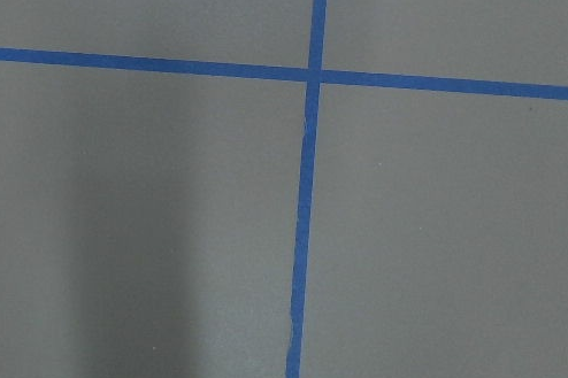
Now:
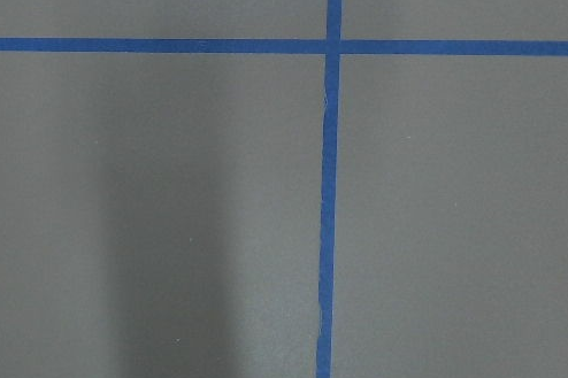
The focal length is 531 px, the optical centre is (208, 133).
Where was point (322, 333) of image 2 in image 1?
[292, 346]
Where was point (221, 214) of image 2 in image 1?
[201, 228]
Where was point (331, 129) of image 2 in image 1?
[309, 152]
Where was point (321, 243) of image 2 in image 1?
[295, 259]
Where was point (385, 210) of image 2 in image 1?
[356, 231]
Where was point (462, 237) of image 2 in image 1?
[425, 258]
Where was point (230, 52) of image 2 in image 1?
[218, 75]
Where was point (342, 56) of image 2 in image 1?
[322, 85]
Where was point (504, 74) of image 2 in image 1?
[468, 109]
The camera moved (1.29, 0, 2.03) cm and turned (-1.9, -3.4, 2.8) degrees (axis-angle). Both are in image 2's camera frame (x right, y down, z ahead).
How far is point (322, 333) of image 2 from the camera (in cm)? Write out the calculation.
Match in image 1: (292, 346)
Lens distortion: small
With the camera's turn undone = (292, 346) rotated by (1.9, 3.4, -2.8) degrees = (333, 323)
Disparity in x = 333 − 322 = 11 px
Pixels from centre = 333 − 208 = 125 px
Depth = (focal length × move right − pixels from centre × move ahead) / disparity = (531 × 1.29 − 125 × 2.03) / 11 = (684.99 − 253.75) / 11 = 431.24 / 11 = 39.2 cm
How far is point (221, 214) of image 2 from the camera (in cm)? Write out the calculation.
Match in image 1: (201, 228)
Lens distortion: small
With the camera's turn undone = (201, 228) rotated by (1.9, 3.4, -2.8) degrees = (237, 209)
Disparity in x = 237 − 221 = 16 px
Pixels from centre = 237 − 208 = 29 px
Depth = (focal length × move right − pixels from centre × move ahead) / disparity = (531 × 1.29 − 29 × 2.03) / 16 = (684.99 − 58.87) / 16 = 626.12 / 16 = 39.1 cm
